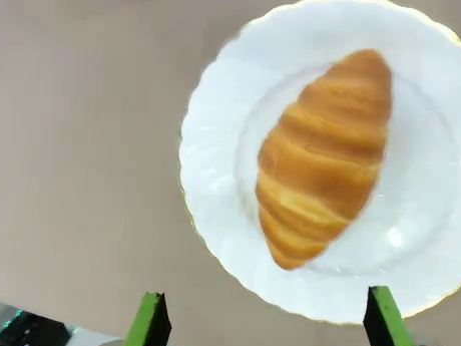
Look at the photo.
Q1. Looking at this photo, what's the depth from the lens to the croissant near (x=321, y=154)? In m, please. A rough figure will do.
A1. 0.18m

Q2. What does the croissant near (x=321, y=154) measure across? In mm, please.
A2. 64mm

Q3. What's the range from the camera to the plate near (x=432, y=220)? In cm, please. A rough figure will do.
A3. 22cm

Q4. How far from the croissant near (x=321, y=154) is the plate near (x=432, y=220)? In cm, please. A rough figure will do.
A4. 10cm

